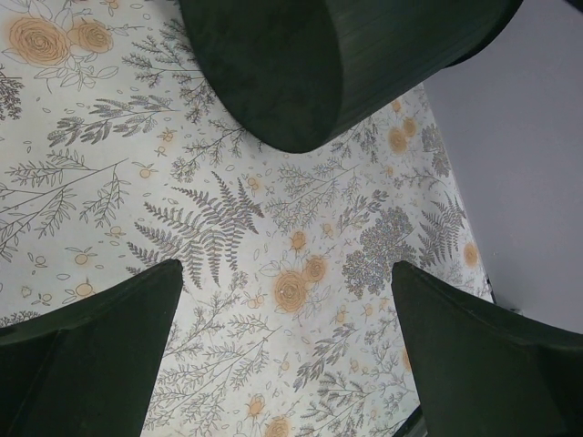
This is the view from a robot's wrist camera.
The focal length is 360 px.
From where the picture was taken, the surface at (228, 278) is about 34.6 cm away.
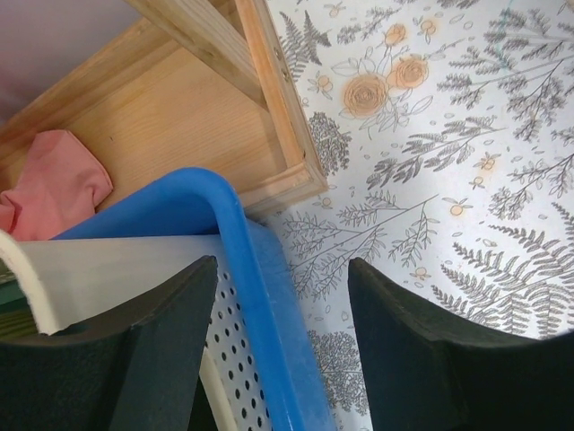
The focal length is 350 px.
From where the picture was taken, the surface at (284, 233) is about 33.3 cm away.
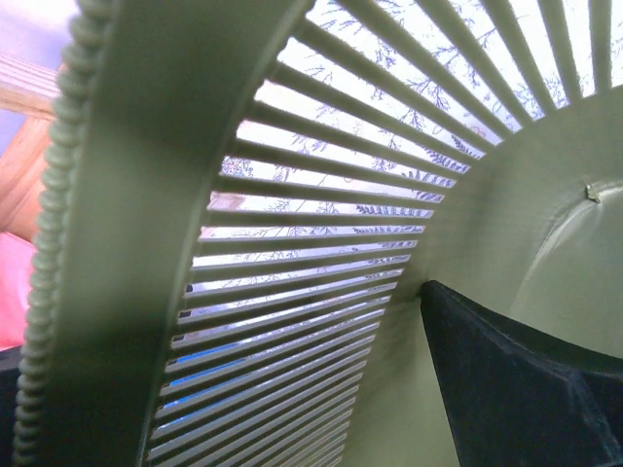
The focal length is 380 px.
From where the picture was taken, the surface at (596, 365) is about 6.8 cm away.
